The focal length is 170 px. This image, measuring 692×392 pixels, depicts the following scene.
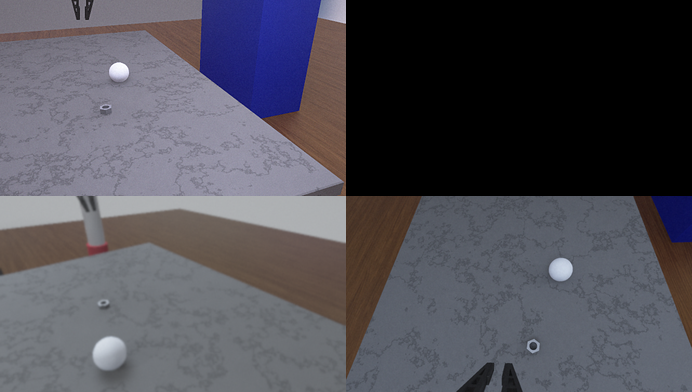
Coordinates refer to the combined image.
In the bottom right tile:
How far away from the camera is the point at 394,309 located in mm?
432

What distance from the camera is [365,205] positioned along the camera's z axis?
1.784 metres

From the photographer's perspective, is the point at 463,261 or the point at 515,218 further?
the point at 515,218

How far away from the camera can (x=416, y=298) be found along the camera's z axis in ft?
1.446

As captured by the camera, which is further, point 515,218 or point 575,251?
point 515,218

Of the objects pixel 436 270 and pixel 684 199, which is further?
pixel 684 199

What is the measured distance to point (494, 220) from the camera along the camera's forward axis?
54.0 cm

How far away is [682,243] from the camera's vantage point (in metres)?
1.266

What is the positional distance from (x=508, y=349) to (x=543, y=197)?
50.0cm

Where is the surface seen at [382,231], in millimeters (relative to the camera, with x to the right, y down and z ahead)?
(-1290, -590, 1590)

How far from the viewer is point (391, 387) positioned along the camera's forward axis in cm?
35.4

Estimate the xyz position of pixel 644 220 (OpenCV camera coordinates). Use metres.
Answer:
(1.045, -0.615, 1.394)

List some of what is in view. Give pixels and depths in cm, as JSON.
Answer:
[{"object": "nut", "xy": [530, 342], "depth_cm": 35.7}, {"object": "ball", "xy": [560, 269], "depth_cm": 38.1}]

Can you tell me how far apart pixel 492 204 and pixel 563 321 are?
45.5 cm

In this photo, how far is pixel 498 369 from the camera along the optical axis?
352mm

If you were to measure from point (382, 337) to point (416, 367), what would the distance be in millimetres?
125

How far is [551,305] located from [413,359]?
0.336m

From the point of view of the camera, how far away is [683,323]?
102.5 cm
